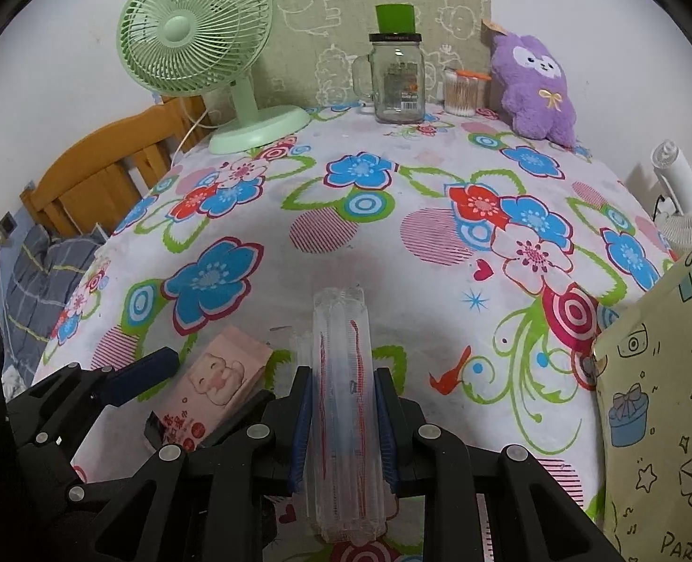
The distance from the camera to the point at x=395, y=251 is 197 mm.
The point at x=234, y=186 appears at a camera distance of 297 mm.
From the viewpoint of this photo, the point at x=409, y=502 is 97 mm away.
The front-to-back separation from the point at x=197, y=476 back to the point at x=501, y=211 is 161 mm.
